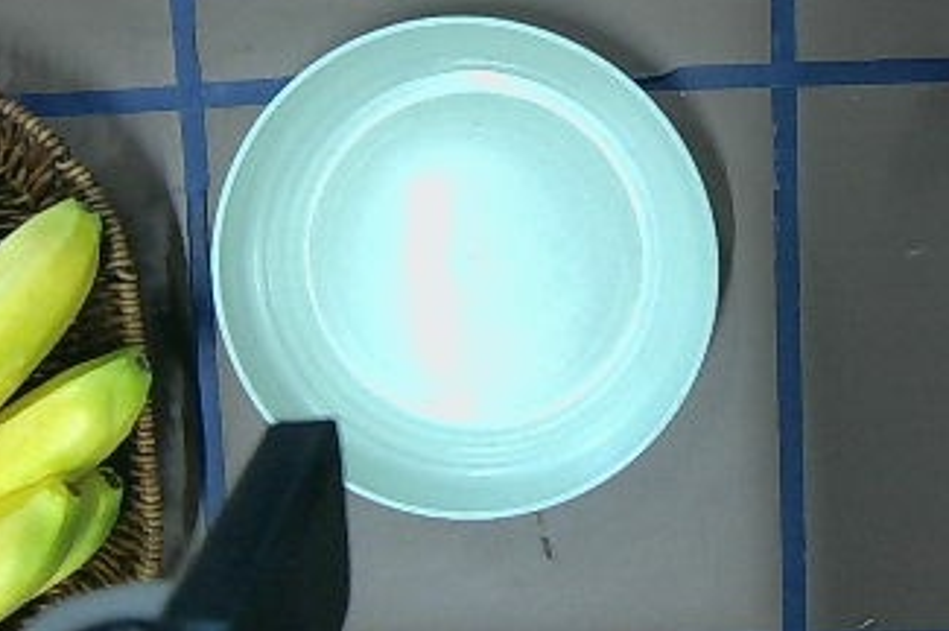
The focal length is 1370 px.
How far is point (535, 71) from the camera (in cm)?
53.2
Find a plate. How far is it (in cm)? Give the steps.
Pixel: (465, 264)
Endpoints: (270, 103), (664, 424)
Apparent size = sqrt((664 - 270)^2 + (424 - 103)^2) = 508 px
Physical size ≈ 19.8 cm
Distance from the camera = focal length * physical size / apparent size = 1370 * 19.8 / 508 = 53.4 cm
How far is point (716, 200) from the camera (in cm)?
54.8
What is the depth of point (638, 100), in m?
0.525
